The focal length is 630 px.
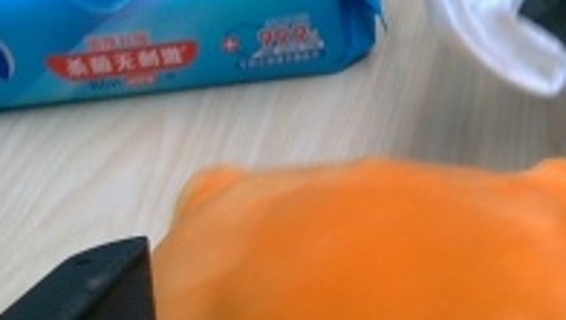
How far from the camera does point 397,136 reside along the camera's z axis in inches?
10.27

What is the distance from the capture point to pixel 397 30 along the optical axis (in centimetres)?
31.2

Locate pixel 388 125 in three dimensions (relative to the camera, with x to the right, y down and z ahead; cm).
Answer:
(4.5, -1.4, 26.6)

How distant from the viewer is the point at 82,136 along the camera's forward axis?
282 millimetres

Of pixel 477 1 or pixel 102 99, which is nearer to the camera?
pixel 477 1

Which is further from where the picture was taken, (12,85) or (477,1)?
(12,85)

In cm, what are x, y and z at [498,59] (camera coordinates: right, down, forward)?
(5.7, -2.7, 16.4)

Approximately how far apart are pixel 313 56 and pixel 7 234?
0.143 m

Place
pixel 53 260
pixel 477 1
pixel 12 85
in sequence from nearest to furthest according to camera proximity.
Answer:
pixel 477 1 < pixel 53 260 < pixel 12 85

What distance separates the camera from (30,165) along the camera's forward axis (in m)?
0.273

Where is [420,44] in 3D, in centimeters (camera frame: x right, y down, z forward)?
(6.6, -5.5, 30.2)

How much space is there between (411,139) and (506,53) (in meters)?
0.098

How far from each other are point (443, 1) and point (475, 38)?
13 mm

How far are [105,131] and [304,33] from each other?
0.313 feet

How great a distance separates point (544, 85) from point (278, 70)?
143mm

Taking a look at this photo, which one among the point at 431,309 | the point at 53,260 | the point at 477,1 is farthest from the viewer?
the point at 53,260

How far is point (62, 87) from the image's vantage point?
0.282 meters

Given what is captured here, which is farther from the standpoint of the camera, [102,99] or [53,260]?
[102,99]

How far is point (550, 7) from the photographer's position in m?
0.162

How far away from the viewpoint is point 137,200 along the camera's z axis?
0.828 feet

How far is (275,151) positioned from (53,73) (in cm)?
9.8

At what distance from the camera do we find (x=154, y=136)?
27.7 centimetres

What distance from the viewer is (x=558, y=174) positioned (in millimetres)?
151
